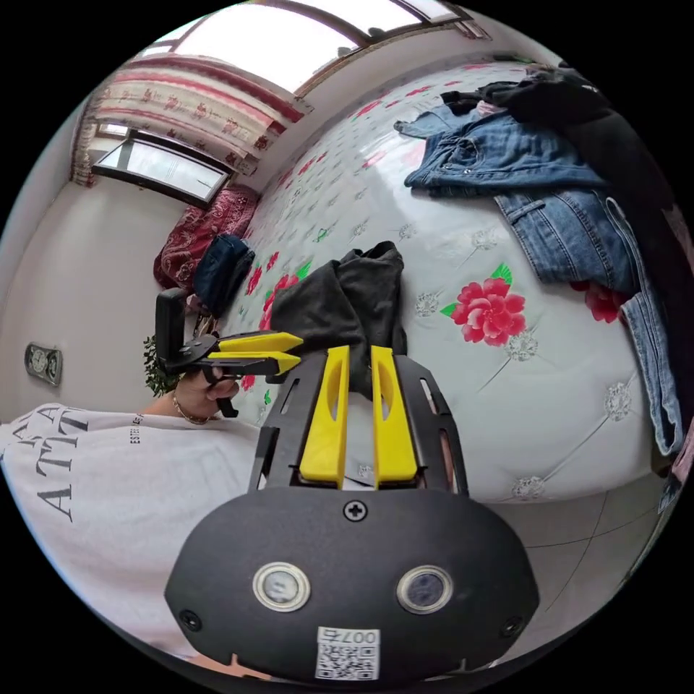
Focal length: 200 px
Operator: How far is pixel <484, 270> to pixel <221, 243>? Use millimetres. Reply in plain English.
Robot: Around 1120 millimeters, point to point.
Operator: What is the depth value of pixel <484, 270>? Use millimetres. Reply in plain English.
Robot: Roughly 190 millimeters from the viewpoint.
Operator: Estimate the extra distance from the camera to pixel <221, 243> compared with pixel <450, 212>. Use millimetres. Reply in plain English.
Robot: Roughly 592 millimeters.
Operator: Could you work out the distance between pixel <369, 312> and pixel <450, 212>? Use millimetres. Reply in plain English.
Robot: It's about 197 millimeters.
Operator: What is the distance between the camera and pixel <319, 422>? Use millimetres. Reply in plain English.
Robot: It's roughly 76 millimeters from the lens.
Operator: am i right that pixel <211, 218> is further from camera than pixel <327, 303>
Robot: Yes.
